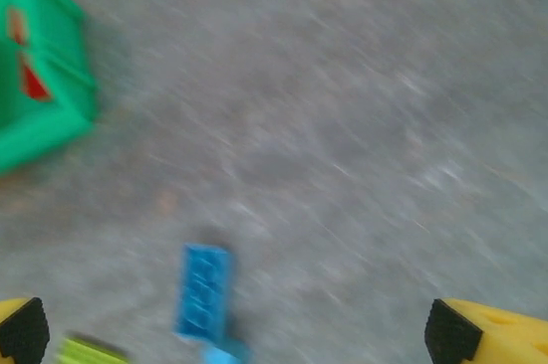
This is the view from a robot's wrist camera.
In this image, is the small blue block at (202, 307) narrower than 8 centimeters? Yes.
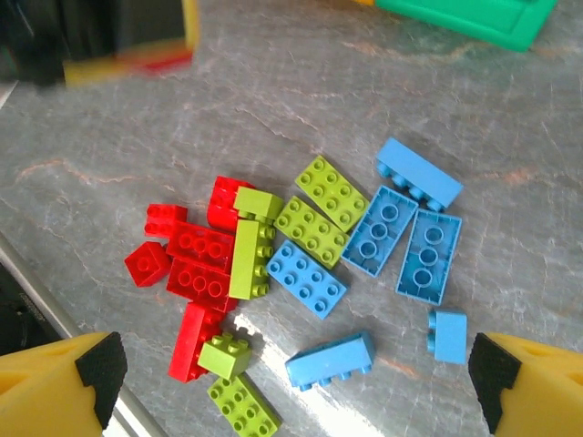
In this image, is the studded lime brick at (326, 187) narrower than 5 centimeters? Yes.
